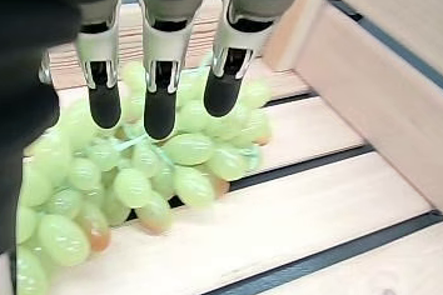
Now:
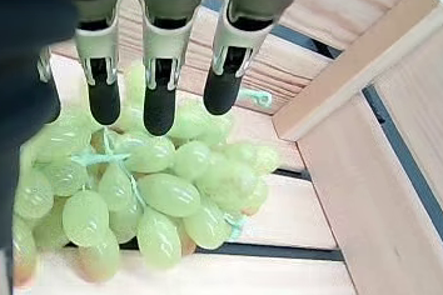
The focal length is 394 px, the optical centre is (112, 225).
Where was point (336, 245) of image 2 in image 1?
[363, 140]
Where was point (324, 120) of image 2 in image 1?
[308, 41]
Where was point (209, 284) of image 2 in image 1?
[253, 209]
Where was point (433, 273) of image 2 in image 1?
out of view
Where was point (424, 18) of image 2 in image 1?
out of view
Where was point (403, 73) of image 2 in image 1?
out of view
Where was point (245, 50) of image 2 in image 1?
on the gripper
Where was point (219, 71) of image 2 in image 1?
on the gripper
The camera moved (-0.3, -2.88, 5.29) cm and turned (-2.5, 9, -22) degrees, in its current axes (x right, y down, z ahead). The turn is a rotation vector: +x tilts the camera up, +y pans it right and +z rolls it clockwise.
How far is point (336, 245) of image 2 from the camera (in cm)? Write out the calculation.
Same point in image 1: (363, 140)
Lens distortion: small
Without the rotation = (363, 140) rotated by (2.5, -9, 22) degrees = (301, 212)
Disparity in x = 301 − 336 = -35 px
Pixels from centre = 301 − 112 = 189 px
Depth = (focal length × move right − pixels from centre × move ahead) / disparity = (394 × (-0.3) − 189 × 5.29) / (-35) = (-118.2 − 999.81) / (-35) = -1118.01 / (-35) = 31.9 cm
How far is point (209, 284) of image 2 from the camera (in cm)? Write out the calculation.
Same point in image 1: (253, 209)
Lens distortion: small
Without the rotation = (253, 209) rotated by (2.5, -9, 22) degrees = (187, 234)
Disparity in y = 234 − 284 = -50 px
Pixels from centre = 234 − 225 = 9 px
Depth = (focal length × move down − pixels from centre × move ahead) / disparity = (394 × (-2.88) − 9 × 5.29) / (-50) = (-1134.72 − 47.61) / (-50) = -1182.33 / (-50) = 23.6 cm
